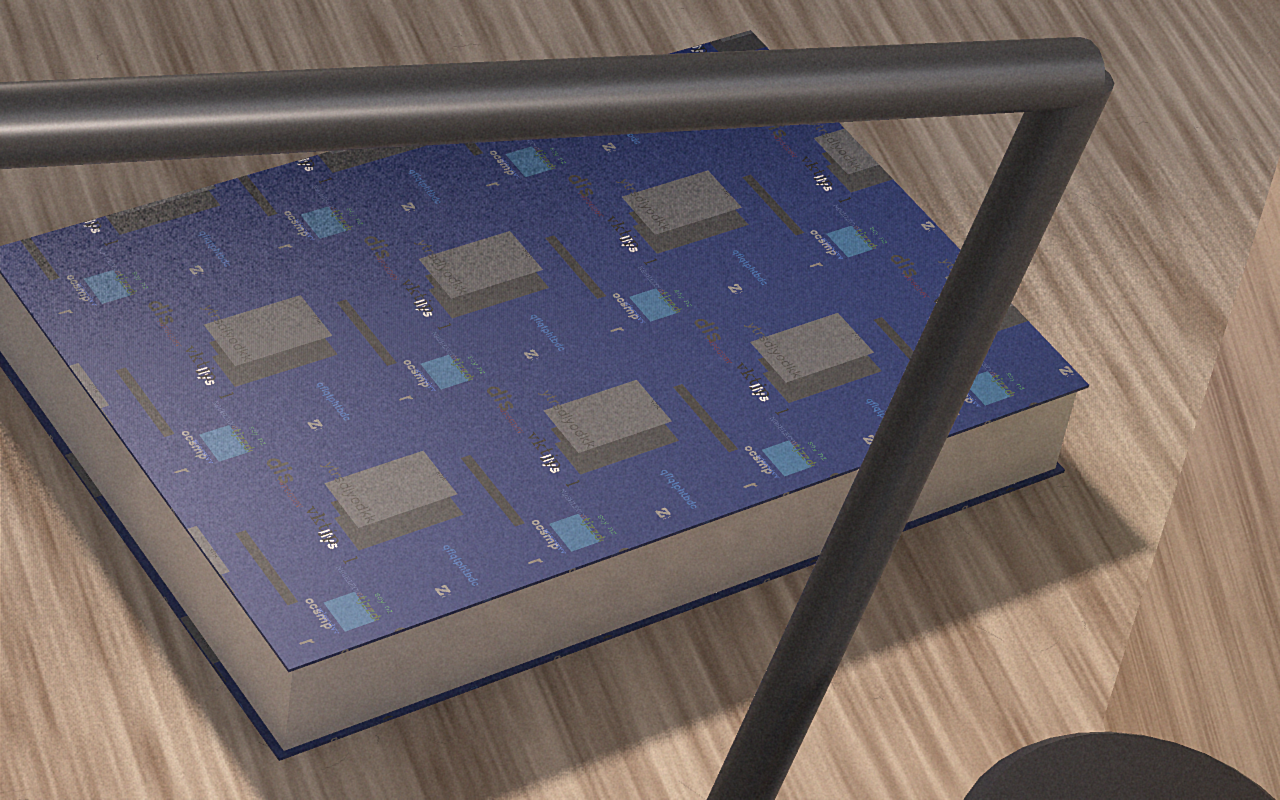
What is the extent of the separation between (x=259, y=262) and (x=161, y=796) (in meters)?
0.151

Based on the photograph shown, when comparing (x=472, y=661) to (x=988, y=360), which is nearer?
(x=472, y=661)

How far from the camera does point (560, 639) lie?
92.7cm

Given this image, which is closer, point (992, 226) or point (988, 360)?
point (992, 226)

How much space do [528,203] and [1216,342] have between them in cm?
18.7

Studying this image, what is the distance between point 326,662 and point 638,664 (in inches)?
3.33

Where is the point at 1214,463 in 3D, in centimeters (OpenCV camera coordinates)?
(12.4, 1.4, 85.9)

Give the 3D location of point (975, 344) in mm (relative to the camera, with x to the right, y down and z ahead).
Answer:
(58, -10, 690)

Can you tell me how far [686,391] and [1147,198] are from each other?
187 mm

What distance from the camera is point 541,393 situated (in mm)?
950

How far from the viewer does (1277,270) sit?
82.1 centimetres

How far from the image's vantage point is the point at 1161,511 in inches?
39.11

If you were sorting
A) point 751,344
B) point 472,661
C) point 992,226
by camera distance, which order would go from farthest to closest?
point 751,344 > point 472,661 > point 992,226

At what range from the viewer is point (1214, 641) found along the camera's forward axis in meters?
0.856

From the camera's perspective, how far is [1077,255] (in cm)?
106.2

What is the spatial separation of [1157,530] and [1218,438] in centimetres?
13.3

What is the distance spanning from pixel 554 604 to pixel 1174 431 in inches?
7.45

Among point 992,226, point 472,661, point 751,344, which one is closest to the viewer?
point 992,226

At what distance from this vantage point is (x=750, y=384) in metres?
0.962

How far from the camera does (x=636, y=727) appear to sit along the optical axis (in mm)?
916

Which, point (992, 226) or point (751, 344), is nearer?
point (992, 226)

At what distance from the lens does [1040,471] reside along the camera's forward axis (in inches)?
39.19

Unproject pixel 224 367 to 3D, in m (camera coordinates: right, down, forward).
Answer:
(-0.098, -0.008, 0.942)
